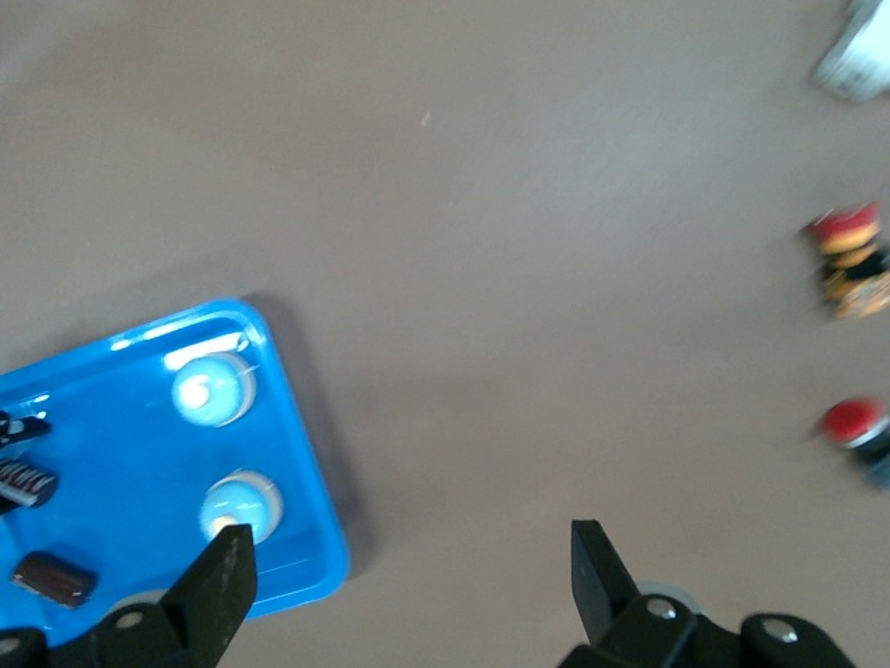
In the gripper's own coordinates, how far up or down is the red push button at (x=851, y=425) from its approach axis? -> Down: 3.7 centimetres.
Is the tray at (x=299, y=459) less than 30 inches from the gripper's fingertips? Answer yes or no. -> Yes.
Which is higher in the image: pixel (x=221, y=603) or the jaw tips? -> The jaw tips.
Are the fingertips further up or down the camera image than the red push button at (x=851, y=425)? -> Down.
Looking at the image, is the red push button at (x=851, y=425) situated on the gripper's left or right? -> Right.
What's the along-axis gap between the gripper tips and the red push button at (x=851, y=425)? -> 24.1 centimetres.
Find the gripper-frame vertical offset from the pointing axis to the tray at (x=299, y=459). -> Down: 7.3 centimetres.
